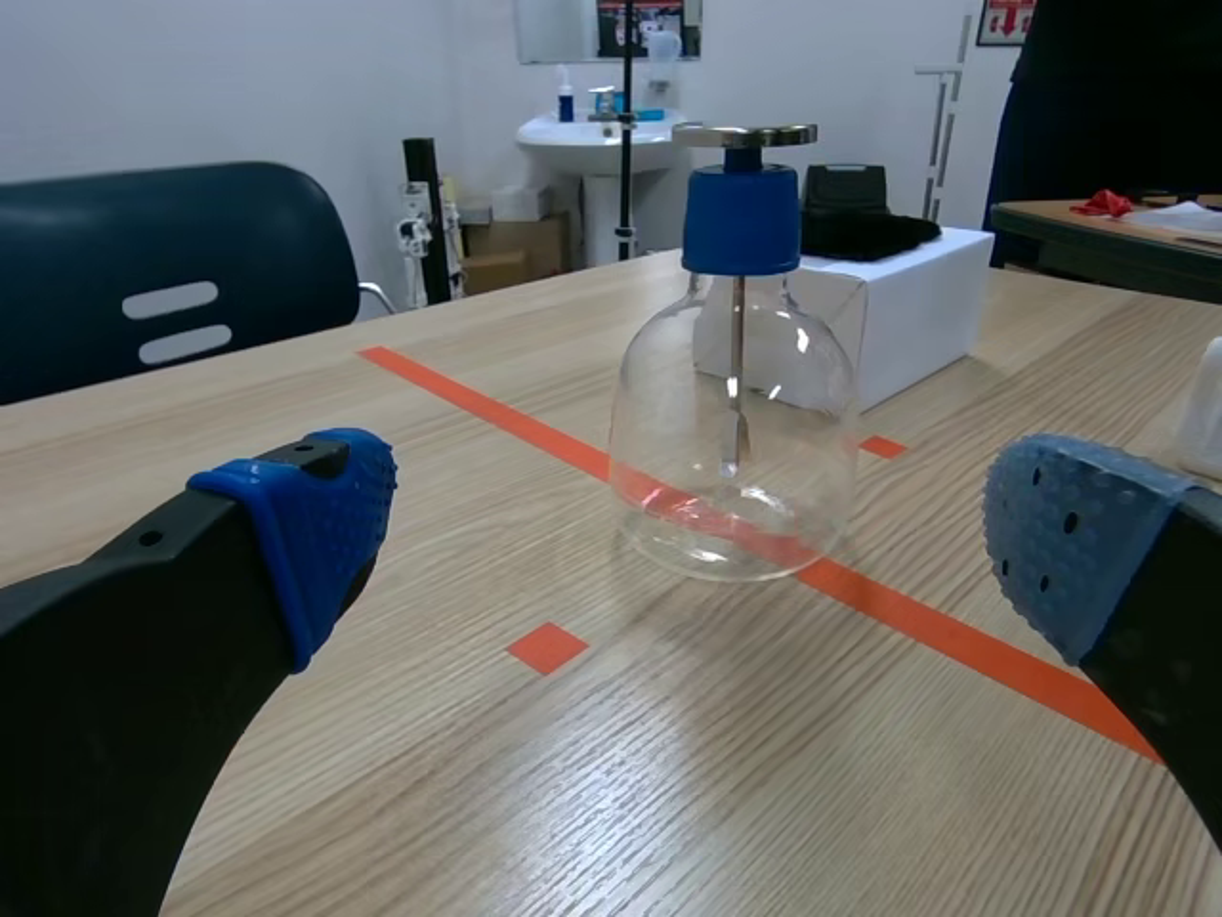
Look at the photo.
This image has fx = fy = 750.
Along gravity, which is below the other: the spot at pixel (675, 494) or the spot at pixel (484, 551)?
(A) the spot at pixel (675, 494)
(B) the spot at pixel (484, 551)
(B) the spot at pixel (484, 551)
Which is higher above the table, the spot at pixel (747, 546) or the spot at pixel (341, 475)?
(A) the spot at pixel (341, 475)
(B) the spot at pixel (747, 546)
(A) the spot at pixel (341, 475)
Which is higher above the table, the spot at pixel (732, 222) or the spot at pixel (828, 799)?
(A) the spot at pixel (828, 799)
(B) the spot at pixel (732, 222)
(B) the spot at pixel (732, 222)
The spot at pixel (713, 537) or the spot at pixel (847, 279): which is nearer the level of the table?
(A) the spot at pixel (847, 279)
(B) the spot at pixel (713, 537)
(B) the spot at pixel (713, 537)
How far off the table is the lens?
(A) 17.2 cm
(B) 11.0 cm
(A) 17.2 cm
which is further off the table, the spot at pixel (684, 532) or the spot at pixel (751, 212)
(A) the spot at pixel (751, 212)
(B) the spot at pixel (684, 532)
(A) the spot at pixel (751, 212)
